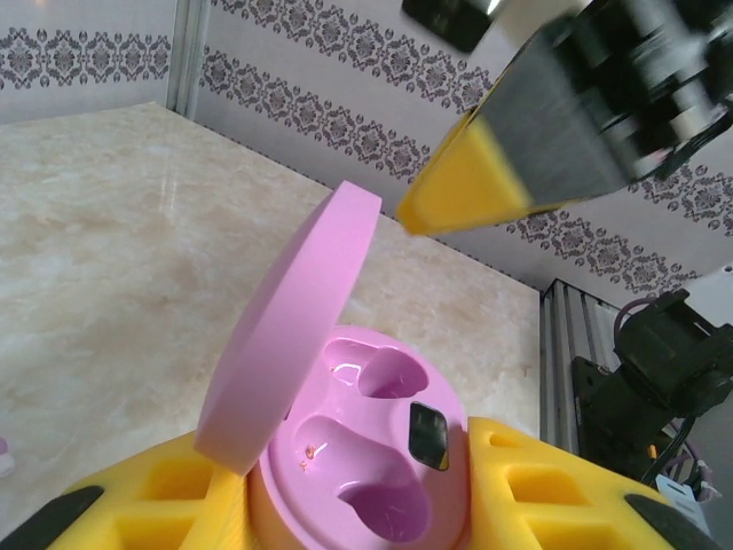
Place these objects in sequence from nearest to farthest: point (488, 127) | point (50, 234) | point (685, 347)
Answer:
point (488, 127) → point (685, 347) → point (50, 234)

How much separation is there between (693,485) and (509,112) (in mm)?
478

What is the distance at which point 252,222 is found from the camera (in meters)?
0.556

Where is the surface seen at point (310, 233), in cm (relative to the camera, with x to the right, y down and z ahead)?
(-0.7, -0.7, 6.5)

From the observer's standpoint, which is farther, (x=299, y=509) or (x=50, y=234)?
(x=50, y=234)

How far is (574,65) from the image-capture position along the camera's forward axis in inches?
6.18

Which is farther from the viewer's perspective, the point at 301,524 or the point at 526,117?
the point at 526,117

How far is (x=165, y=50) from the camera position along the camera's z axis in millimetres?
747

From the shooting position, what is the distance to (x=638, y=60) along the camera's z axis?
14.5cm

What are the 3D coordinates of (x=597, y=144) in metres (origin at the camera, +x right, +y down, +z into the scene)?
(0.081, -0.046, 0.153)

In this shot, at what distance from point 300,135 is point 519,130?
2.222 ft

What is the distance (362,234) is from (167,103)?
870 millimetres

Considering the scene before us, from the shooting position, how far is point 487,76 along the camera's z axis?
64.4 cm

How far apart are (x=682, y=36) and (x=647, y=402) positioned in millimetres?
365

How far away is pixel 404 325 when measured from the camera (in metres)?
0.491

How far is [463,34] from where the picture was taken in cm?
20.3

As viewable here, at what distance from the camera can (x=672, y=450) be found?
1.345 feet

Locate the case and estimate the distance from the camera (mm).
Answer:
[369,464], 79 mm
